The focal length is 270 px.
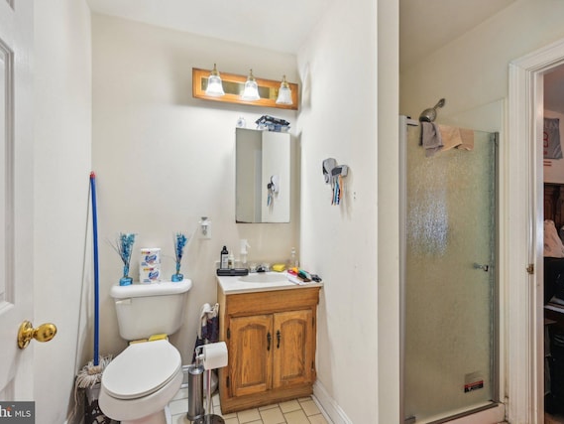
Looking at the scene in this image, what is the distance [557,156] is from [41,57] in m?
5.08

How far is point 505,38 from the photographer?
180 cm

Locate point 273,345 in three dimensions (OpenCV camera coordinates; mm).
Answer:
(-60, 899, 1855)

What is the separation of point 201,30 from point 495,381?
10.7ft

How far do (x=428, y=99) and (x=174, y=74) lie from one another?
209 cm

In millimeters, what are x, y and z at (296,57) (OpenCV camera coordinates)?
(132, -1375, 2435)

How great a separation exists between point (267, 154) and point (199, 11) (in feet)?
3.62

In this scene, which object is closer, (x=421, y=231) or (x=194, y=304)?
(x=421, y=231)

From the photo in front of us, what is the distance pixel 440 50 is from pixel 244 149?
1797 mm

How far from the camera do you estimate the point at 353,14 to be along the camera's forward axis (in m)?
1.56

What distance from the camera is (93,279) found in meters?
1.92

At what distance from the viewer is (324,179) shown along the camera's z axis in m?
1.88

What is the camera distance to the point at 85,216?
5.99 feet

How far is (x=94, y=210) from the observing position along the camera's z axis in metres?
1.86

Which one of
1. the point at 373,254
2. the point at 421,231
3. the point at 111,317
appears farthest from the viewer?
the point at 111,317

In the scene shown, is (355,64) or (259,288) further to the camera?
(259,288)

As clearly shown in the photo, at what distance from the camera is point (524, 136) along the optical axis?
1.67m

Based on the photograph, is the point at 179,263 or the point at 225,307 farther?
the point at 179,263

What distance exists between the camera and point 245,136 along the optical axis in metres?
2.25

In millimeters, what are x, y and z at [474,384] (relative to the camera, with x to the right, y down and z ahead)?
(1242, 1113, 1762)

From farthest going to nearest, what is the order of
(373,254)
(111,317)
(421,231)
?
(111,317), (421,231), (373,254)

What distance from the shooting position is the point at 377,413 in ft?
4.25

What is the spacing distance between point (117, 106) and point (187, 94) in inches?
20.2
